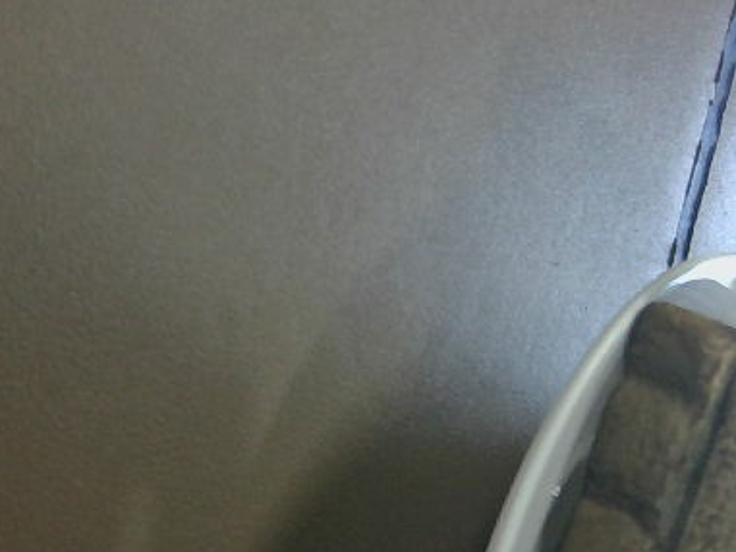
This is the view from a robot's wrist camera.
(1) point (x=182, y=139) vs point (x=603, y=313), which is further away
Reply in plain English.
Solution: Between point (x=182, y=139) and point (x=603, y=313), the object deeper in the scene is point (x=603, y=313).
(2) Please report the distance between the lens and point (x=342, y=496). I need it in mm. Reply in plain English.
Solution: The image puts point (x=342, y=496) at a depth of 164 mm.
(3) What is the direct line distance between point (x=588, y=35) and point (x=603, y=313)? I need it in mm. Reply in plain English.
Solution: The actual distance between point (x=588, y=35) and point (x=603, y=313) is close to 68 mm.
(4) distance camera point (x=226, y=244)
I need it in mm. Reply in plain English.
Solution: In camera coordinates, point (x=226, y=244) has a depth of 143 mm.
(5) What's the z-distance of point (x=451, y=309) from the camera? I need it in mm. Reply in plain English.
Solution: Point (x=451, y=309) lies at roughly 181 mm from the camera.
(6) What's the depth of point (x=211, y=232) in this frame? I need it in mm. Reply in plain English.
Solution: From the lens, point (x=211, y=232) is about 141 mm away.
(7) What's the as-the-crow-flies distance from point (x=451, y=309) to point (x=182, y=139)? I need it in mm. Reply in plain English.
Solution: Measured in 3D, the distance from point (x=451, y=309) to point (x=182, y=139) is 68 mm.
(8) What's the depth of point (x=588, y=35) in this frame? I need it in mm. Reply in plain English.
Solution: Measured from the camera, point (x=588, y=35) is 210 mm away.
